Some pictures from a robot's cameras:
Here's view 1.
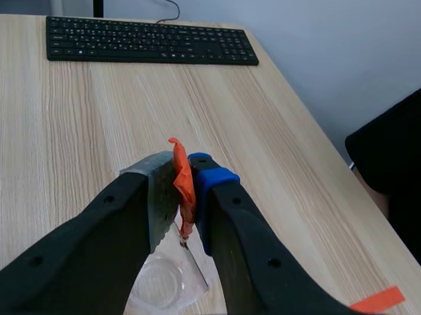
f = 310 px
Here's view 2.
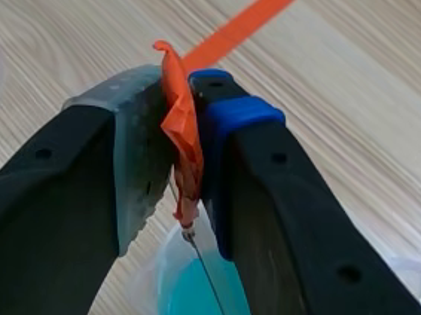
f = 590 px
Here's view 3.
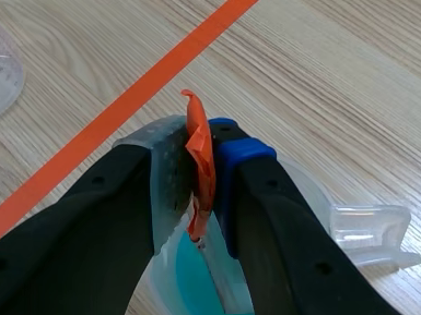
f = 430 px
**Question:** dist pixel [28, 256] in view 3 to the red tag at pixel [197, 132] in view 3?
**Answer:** 6 cm.

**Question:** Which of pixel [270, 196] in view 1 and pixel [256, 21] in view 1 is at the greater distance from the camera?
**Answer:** Pixel [256, 21] in view 1.

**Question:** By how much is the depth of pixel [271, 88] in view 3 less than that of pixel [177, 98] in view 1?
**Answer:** 24 cm.

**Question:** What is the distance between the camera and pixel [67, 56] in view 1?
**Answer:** 55 cm.

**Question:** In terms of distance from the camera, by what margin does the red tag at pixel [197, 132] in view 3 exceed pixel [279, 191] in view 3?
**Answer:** 3 cm.

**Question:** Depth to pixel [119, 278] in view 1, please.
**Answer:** 9 cm.

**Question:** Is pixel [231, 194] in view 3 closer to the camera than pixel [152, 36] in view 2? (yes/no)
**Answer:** Yes.

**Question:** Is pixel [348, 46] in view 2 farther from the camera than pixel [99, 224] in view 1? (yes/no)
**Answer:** Yes.

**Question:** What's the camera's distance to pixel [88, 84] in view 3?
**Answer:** 35 cm.

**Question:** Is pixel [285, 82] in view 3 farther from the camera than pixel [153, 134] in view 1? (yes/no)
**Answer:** No.

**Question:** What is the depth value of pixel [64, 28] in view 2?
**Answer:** 43 cm.

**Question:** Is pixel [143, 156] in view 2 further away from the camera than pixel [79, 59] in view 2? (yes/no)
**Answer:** No.

